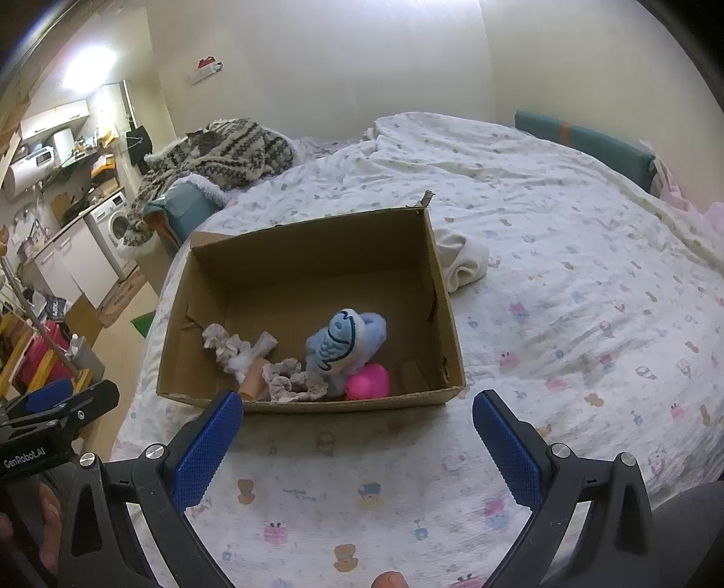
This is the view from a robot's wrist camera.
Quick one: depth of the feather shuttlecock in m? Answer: No feather shuttlecock in view, so I can't say.
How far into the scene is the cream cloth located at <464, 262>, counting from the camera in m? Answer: ~0.337 m
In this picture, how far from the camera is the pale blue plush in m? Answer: ~0.249 m
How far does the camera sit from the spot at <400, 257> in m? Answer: ~0.331 m
